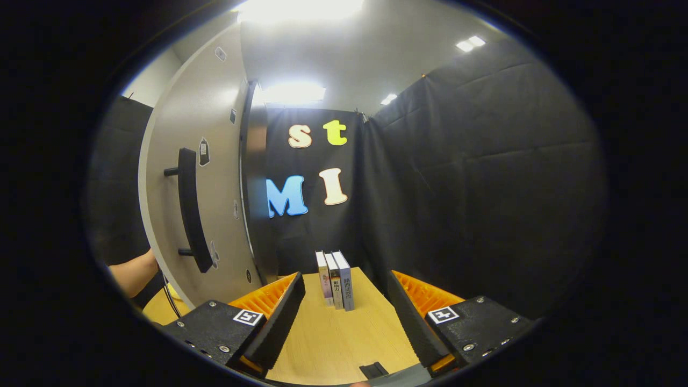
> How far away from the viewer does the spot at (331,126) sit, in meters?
1.269
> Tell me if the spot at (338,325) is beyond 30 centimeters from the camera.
Yes
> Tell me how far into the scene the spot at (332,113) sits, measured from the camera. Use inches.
50.7
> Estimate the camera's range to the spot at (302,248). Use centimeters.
112.5
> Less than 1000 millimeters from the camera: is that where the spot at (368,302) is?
Yes
